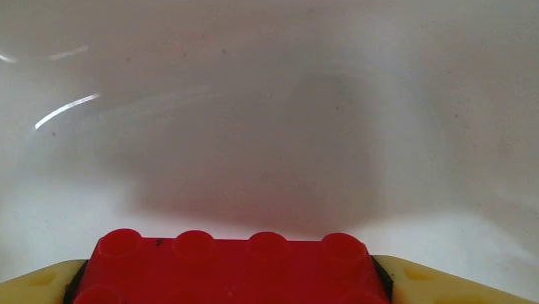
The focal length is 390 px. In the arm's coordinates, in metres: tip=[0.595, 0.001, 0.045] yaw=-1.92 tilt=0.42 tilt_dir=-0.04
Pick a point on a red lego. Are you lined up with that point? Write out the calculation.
Red lego: at (194, 301)
Where the gripper would land: (227, 279)
Offset right in the image ≈ -0.004 m
Offset up in the image ≈ 0.005 m (measured parallel to the ground, though from here the point appears below the landing spot)
Image right, in the arm's axes = (cos(yaw), sin(yaw)) = (cos(-1.92), sin(-1.92)) = (-0.342, -0.940)
Image up, in the arm's axes = (-sin(yaw), cos(yaw)) = (0.940, -0.342)
Move = offset right × image right + offset up × image up = -0.004 × (-0.342, -0.940) + 0.005 × (0.940, -0.342) = (0.006, 0.002) m
Target = tip + move = (0.595, 0.001) + (0.006, 0.002) = (0.601, 0.003) m
Length of the move = √(0.006² + 0.002²) = 0.006 m
Lined up (within 0.02 m)? 0.006 < 0.02, so yes
